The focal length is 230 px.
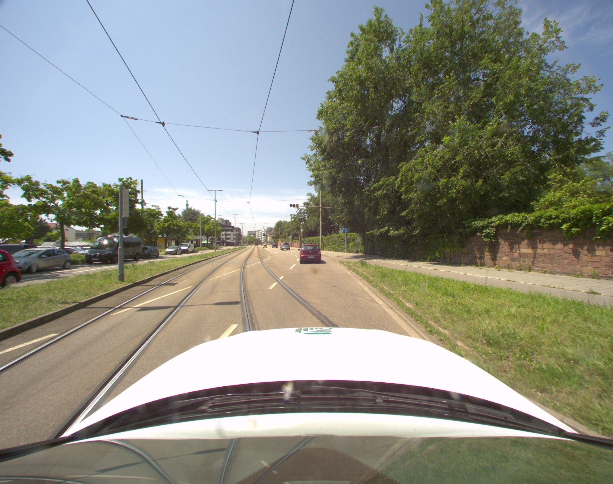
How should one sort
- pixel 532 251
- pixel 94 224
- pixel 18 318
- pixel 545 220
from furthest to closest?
pixel 94 224 > pixel 532 251 > pixel 545 220 > pixel 18 318

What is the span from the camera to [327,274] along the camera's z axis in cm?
1154

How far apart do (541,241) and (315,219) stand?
41965mm

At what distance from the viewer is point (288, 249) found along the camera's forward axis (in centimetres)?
5007

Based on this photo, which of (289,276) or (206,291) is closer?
(206,291)

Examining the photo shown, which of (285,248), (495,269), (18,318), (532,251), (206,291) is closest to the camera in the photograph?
(18,318)

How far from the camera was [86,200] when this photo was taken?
61.8ft

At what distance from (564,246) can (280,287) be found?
1068 cm

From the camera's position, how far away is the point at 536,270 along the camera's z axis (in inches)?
369

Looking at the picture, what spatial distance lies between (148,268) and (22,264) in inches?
200

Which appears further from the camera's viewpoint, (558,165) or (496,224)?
(558,165)

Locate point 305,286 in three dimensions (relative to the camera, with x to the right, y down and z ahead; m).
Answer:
(-0.18, 1.67, 8.44)

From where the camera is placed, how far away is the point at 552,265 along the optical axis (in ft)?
29.3

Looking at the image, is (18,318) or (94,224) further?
(94,224)

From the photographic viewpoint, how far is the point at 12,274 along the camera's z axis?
8.22 m

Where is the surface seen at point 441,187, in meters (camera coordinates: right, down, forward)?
(6.85, -2.74, 11.98)

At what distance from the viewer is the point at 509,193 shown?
1076 cm

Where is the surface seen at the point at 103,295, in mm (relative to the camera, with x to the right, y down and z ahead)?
(-5986, 1573, 6632)

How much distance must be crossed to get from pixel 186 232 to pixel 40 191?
29468mm

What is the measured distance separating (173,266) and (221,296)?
10519 mm

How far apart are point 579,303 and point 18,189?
29.8 m

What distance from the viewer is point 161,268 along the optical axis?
43.9ft

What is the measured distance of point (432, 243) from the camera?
48.8ft
